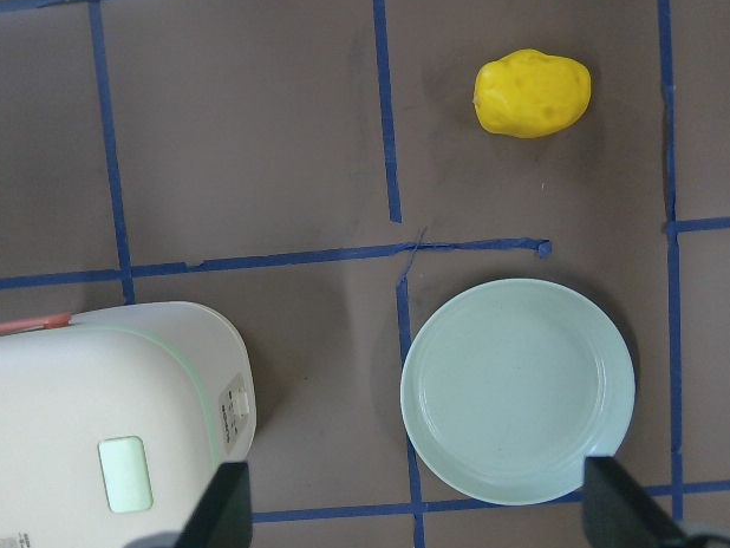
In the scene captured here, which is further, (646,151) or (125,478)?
(646,151)

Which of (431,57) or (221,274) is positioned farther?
(221,274)

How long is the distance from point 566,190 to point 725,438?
27.0 centimetres

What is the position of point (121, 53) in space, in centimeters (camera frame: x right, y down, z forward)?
(-21.0, -18.9, 47.1)

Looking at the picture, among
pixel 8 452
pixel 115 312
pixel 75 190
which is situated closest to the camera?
pixel 8 452

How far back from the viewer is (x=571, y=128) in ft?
1.51

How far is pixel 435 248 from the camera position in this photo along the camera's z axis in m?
0.48

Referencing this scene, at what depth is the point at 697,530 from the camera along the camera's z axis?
495mm

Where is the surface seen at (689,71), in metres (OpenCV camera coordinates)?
(0.273, -0.171, 0.450)

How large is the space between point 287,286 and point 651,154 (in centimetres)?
33.4

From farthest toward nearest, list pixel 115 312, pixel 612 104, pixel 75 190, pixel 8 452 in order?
pixel 75 190 → pixel 612 104 → pixel 115 312 → pixel 8 452

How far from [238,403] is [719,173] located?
0.44m

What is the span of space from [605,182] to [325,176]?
0.24m

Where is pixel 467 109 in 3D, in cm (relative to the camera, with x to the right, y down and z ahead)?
(8.7, -14.0, 46.2)

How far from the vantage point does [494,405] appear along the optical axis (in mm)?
483

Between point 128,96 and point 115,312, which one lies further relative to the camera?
point 128,96

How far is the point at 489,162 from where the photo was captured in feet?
1.53

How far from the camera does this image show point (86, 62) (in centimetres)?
47.3

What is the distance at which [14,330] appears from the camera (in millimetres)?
363

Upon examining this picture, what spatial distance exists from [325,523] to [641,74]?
1.599 ft

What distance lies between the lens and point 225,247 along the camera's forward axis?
1.598ft

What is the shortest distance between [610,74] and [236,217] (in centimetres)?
34.2

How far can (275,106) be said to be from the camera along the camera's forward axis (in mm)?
470
